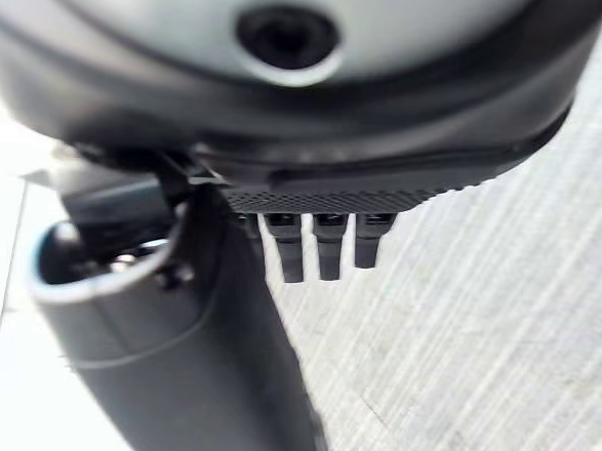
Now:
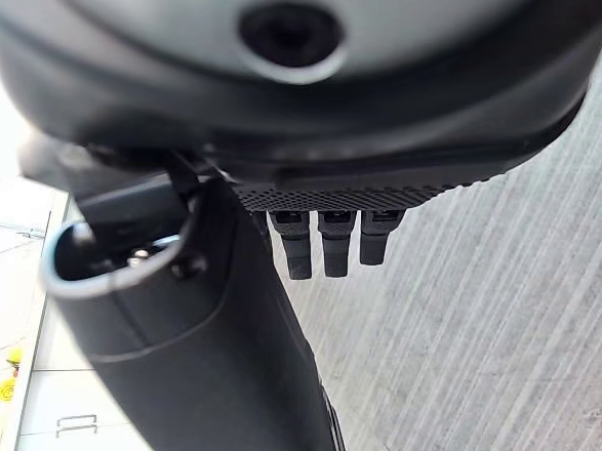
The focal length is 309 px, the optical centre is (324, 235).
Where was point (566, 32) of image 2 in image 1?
on the gripper
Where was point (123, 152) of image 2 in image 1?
on the gripper
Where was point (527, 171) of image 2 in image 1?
hidden
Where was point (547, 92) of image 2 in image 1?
on the gripper
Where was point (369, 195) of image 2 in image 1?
on the gripper
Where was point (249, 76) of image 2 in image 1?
on the gripper
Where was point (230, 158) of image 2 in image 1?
on the gripper
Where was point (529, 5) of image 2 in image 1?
on the gripper
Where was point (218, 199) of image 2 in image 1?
on the gripper
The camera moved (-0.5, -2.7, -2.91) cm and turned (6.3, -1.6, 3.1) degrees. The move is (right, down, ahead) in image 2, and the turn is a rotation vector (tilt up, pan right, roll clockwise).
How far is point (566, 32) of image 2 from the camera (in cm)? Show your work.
Match in image 1: it moves with the camera, so can't triangulate
Depth ≈ 4.9 cm
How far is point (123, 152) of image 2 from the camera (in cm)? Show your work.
Match in image 1: it moves with the camera, so can't triangulate
Depth ≈ 5.5 cm
